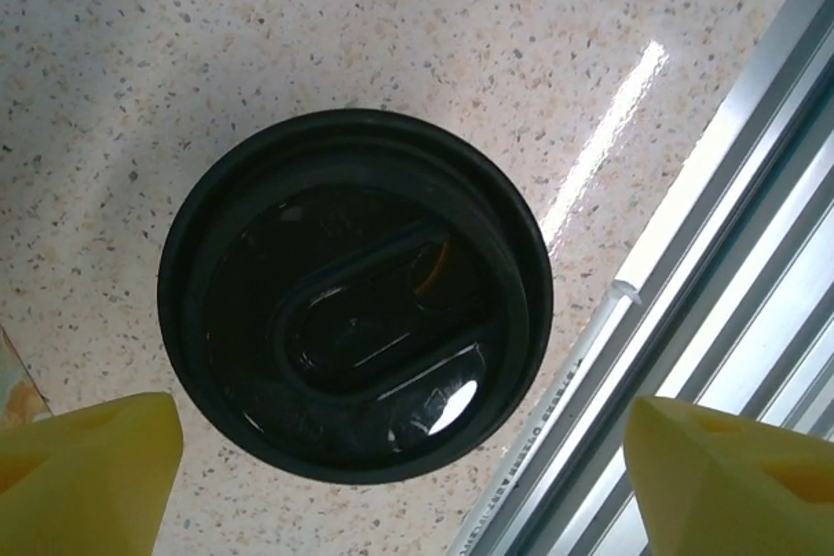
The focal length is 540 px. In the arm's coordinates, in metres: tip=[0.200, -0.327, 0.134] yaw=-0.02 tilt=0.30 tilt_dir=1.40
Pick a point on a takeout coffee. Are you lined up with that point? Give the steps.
Takeout coffee: pixel (355, 295)
Going straight down, the gripper lands at: (397, 377)
Gap right in the image: about -0.008 m
Gap up in the image: about 0.018 m
Image right, in the arm's axes = (cos(yaw), sin(yaw)) = (cos(-0.02), sin(-0.02)) = (1.000, -0.020)
Image up, in the arm's axes = (-sin(yaw), cos(yaw)) = (0.020, 1.000)
Move = gap right * image right + gap up * image up = -0.008 * (1.000, -0.020) + 0.018 * (0.020, 1.000) = (-0.008, 0.018) m
New position = tip + move = (0.200, -0.327) + (-0.008, 0.018) = (0.192, -0.309) m
Length of the move = sqrt((-0.008)^2 + 0.018^2) = 0.01970 m
Lined up (within 0.02 m)? 0.01970 < 0.02, so yes
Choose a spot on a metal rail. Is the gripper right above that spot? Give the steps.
Metal rail: pixel (765, 308)
Going straight down, the gripper lands at: (397, 377)
Gap right in the image: about 0.155 m
Gap up in the image: about -0.022 m (measured in the arm's xy plane; from this camera angle, the point appears above the landing spot)
Image right, in the arm's axes = (cos(yaw), sin(yaw)) = (cos(-0.02), sin(-0.02)) = (1.000, -0.020)
Image up, in the arm's axes = (-sin(yaw), cos(yaw)) = (0.020, 1.000)
Move = gap right * image right + gap up * image up = 0.155 * (1.000, -0.020) + (-0.022) * (0.020, 1.000) = (0.155, -0.025) m
New position = tip + move = (0.200, -0.327) + (0.155, -0.025) = (0.355, -0.352) m
Length of the move = sqrt(0.155^2 + (-0.025)^2) = 0.157 m
Lined up (within 0.02 m)? 0.157 >= 0.02, so no
